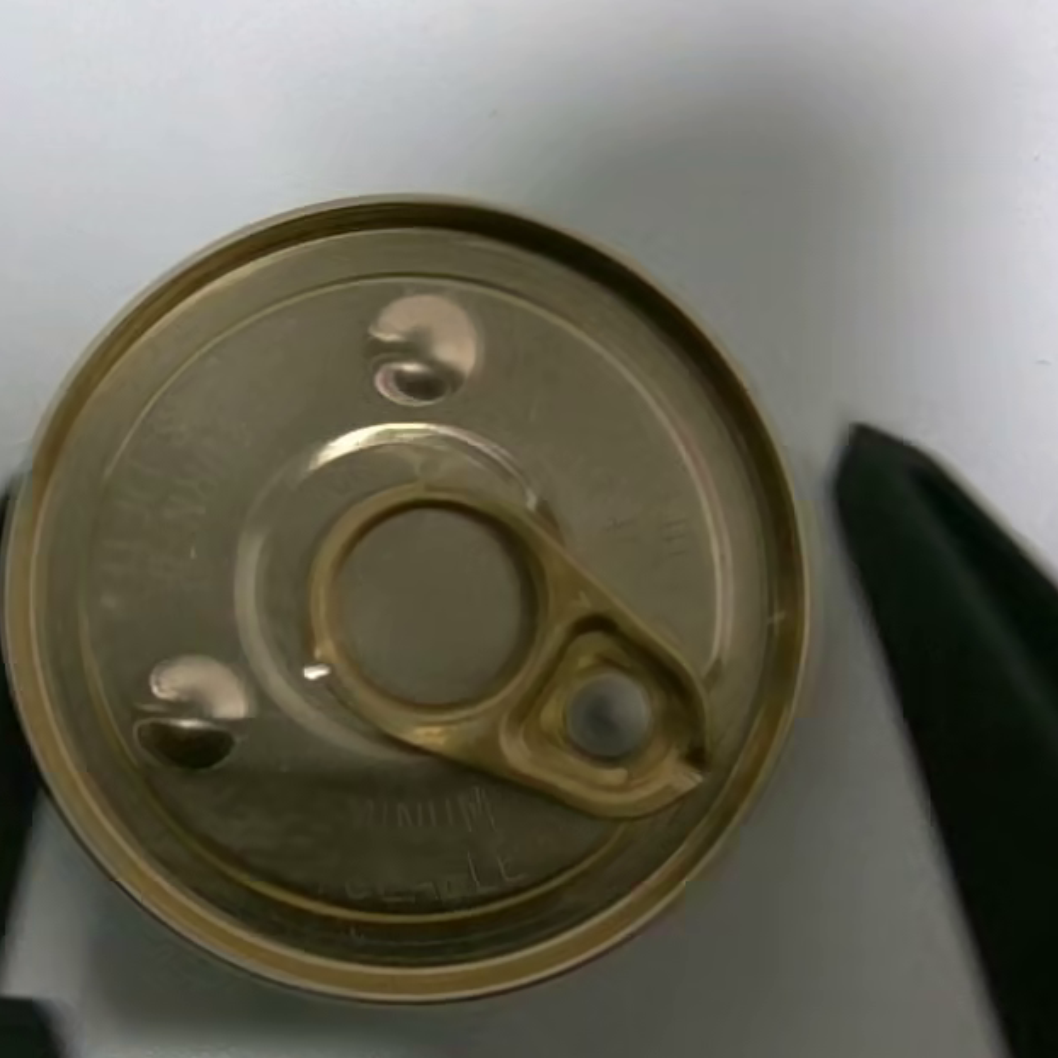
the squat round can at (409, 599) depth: 95 millimeters
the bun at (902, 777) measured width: not in this picture
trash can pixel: not found
